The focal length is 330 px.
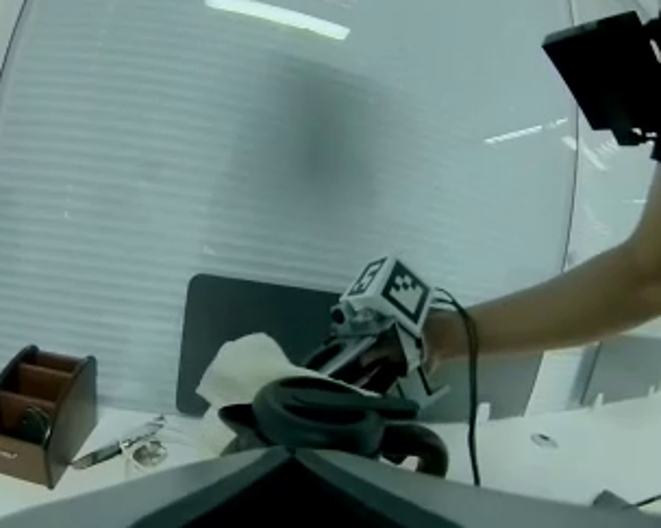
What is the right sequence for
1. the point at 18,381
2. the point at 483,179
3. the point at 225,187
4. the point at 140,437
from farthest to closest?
the point at 483,179 > the point at 225,187 > the point at 140,437 > the point at 18,381

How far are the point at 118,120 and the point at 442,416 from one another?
82.5 centimetres

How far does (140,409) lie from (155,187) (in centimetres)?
37.7

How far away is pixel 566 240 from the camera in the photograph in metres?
0.760

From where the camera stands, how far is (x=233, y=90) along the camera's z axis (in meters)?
0.493

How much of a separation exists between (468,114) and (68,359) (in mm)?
831

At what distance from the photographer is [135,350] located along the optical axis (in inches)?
18.61

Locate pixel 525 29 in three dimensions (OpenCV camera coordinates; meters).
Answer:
(0.495, -0.585, 0.681)

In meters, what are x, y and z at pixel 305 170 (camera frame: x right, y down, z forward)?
(-0.040, -0.158, 0.542)

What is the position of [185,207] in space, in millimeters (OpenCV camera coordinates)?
(-227, -92, 486)

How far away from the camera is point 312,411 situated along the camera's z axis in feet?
0.633

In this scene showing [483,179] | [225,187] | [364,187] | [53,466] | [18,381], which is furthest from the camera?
[483,179]

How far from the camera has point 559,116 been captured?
28.71 inches

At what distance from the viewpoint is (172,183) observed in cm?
47.6

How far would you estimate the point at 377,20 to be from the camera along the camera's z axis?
56.1 cm

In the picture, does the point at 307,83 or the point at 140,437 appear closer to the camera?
the point at 140,437

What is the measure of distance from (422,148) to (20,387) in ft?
2.492

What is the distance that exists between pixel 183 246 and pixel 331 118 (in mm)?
331

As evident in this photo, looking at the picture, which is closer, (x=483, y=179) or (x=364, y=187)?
(x=364, y=187)

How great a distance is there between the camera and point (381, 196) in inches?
23.20

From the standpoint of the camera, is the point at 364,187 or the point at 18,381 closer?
the point at 18,381

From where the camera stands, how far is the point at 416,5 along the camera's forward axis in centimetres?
58.4

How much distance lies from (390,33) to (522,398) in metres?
0.873
